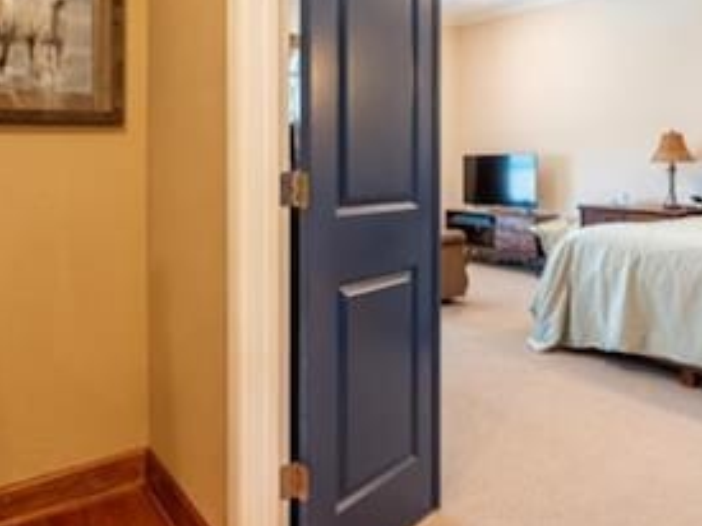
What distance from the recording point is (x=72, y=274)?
1.95m

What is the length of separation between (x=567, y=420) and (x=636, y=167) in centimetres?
365

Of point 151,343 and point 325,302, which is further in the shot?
point 151,343

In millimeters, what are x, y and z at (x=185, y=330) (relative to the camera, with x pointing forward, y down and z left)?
(1835, 178, 479)

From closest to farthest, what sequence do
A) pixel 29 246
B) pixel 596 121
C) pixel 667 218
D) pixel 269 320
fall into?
pixel 269 320, pixel 29 246, pixel 667 218, pixel 596 121

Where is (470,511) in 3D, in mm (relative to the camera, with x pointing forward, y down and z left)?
(2201, 768, -376)

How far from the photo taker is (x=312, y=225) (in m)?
1.54

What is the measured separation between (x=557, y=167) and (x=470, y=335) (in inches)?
118

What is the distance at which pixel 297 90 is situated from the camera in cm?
149

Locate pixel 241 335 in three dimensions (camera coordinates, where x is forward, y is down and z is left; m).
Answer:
(1.51, 0.16, 0.26)

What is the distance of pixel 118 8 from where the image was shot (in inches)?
73.6

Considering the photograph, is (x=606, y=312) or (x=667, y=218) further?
(x=667, y=218)

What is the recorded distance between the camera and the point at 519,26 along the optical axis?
6537 mm

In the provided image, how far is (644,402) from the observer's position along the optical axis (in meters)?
3.14

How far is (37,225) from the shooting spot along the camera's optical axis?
1.87 m

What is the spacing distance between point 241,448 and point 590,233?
2.80 metres

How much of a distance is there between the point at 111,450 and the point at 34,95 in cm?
115

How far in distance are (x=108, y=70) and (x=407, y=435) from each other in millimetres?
1456

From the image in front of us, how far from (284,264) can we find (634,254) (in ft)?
8.36

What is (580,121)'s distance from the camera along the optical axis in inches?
242

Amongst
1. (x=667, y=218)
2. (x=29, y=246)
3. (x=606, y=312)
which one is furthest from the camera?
(x=667, y=218)

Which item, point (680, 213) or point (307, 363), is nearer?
point (307, 363)

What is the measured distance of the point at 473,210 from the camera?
684cm
